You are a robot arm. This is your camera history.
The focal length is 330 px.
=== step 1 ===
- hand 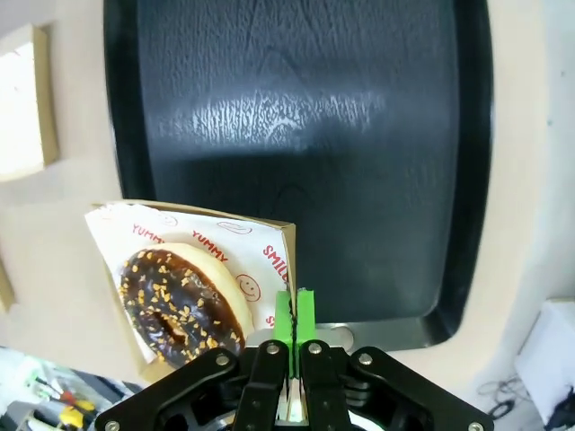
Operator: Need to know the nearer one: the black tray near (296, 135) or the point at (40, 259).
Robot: the black tray near (296, 135)
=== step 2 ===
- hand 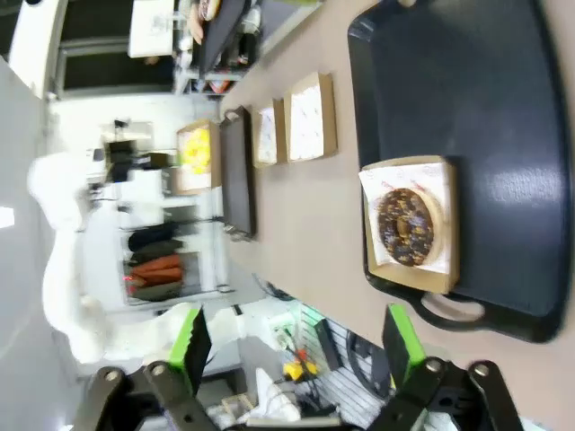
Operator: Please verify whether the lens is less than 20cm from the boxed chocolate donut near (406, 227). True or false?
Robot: false
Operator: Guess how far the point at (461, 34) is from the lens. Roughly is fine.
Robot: approximately 28cm
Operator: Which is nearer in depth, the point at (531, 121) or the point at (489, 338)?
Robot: the point at (531, 121)
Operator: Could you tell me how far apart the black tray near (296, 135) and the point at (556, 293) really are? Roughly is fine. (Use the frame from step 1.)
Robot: approximately 178cm
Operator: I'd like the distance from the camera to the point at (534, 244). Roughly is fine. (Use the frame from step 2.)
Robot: approximately 25cm
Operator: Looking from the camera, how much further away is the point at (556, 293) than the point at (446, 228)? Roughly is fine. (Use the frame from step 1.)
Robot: approximately 100cm
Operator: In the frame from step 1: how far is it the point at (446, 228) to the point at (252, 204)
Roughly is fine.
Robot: approximately 17cm
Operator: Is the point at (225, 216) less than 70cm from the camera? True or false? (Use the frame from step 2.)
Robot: false
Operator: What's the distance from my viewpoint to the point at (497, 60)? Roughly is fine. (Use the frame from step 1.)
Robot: approximately 21cm
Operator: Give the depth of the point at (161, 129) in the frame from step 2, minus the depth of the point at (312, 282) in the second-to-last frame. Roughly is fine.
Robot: 382cm
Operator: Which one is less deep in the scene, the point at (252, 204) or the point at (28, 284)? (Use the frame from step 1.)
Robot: the point at (252, 204)
